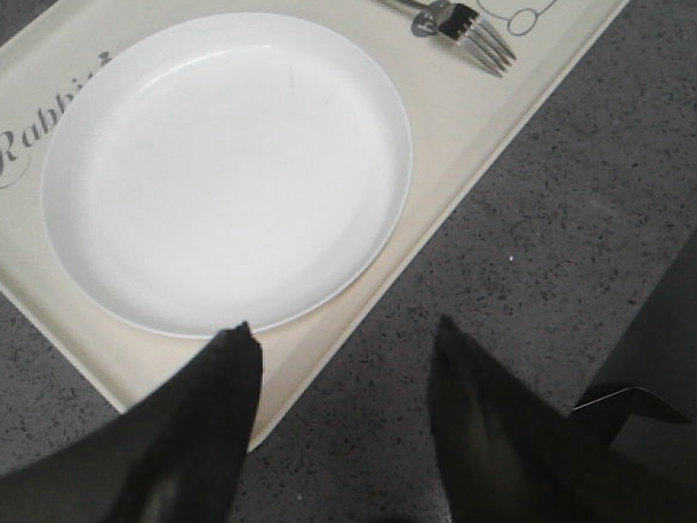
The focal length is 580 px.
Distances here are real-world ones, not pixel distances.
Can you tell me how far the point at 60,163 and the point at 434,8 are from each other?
22.3cm

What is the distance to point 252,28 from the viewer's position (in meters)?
0.33

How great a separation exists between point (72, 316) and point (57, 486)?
235 millimetres

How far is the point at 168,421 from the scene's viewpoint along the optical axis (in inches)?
3.20

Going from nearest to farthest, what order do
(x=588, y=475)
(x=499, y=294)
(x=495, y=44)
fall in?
(x=588, y=475), (x=499, y=294), (x=495, y=44)

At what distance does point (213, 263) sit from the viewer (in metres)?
0.28

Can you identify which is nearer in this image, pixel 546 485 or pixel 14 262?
pixel 546 485

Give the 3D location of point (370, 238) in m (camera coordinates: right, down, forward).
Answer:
(0.011, -0.011, 0.278)

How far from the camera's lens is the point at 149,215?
0.30 meters

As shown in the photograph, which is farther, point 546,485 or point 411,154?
point 411,154

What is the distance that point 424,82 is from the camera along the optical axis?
31.7 cm

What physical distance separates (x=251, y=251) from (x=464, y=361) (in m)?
0.20

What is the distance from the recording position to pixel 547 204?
11.27 inches

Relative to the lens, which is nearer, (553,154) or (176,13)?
(553,154)

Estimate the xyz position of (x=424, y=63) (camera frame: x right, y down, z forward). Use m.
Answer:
(0.042, -0.111, 0.322)

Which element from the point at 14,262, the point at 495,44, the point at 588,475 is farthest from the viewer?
the point at 495,44

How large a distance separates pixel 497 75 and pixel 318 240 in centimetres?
13.6

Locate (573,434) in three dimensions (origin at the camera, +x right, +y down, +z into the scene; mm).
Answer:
(31, 24, 81)

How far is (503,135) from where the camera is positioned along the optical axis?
30.1 cm

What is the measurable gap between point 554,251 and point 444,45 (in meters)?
0.13

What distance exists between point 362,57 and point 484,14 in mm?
81

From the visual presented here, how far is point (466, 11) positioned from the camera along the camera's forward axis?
323 mm

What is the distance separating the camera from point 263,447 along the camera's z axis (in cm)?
25.3
